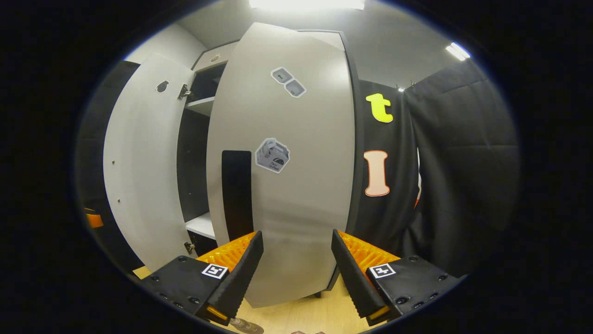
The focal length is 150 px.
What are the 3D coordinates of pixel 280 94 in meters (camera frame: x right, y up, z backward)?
(-0.036, 0.176, -0.264)

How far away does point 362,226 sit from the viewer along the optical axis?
2.694 ft

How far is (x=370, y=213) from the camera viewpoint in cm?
82.3

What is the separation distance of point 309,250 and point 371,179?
0.71 metres

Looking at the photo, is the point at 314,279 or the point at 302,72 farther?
the point at 314,279

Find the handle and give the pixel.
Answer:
(236, 195)

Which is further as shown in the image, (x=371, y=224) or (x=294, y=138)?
(x=371, y=224)

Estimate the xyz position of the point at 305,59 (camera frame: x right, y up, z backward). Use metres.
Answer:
(0.020, 0.302, -0.257)

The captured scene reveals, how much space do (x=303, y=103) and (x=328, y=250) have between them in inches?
14.49

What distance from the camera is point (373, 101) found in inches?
34.02

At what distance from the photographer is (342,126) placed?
10.56 inches

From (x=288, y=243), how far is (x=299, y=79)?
408 mm

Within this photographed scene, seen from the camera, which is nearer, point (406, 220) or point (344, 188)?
point (344, 188)

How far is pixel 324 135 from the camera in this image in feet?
0.88

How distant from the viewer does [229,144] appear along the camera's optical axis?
27.0cm

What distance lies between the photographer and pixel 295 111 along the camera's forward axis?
26.6 centimetres

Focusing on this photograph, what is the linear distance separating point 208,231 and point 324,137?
1.494 feet

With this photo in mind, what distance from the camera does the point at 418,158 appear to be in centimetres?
76.0
